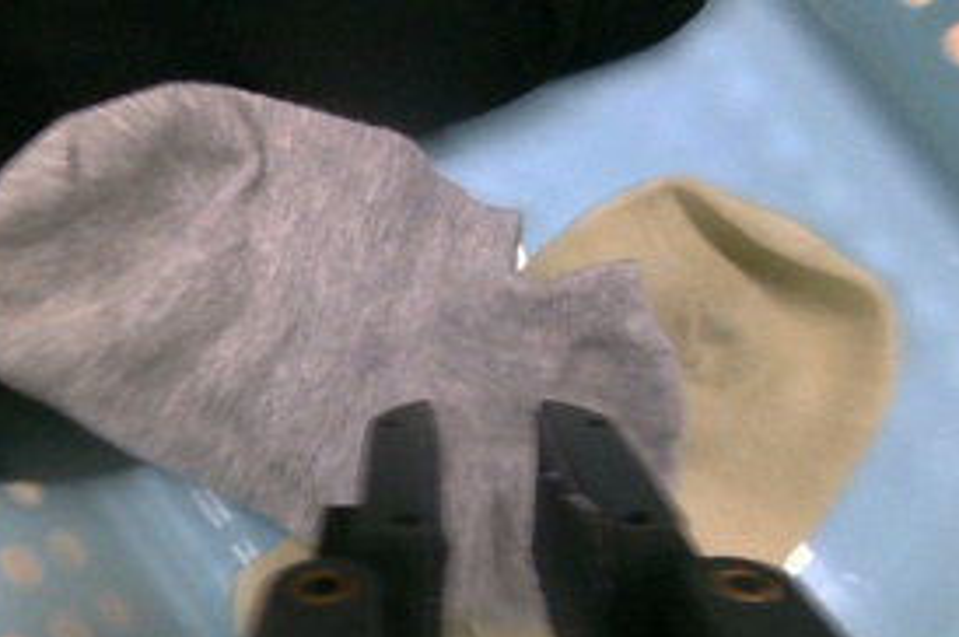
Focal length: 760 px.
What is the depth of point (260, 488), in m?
0.16
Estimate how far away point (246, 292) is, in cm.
15.8
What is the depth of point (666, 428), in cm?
12.6
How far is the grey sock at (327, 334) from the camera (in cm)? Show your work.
True size ≈ 8.0 cm
Endpoints: (245, 505), (418, 149)
Size in pixels = √((418 - 245)² + (505 - 149)²) = 396 px
Distance = focal length · true size / size in pixels = 760 · 8.0 / 396 = 15.4 cm
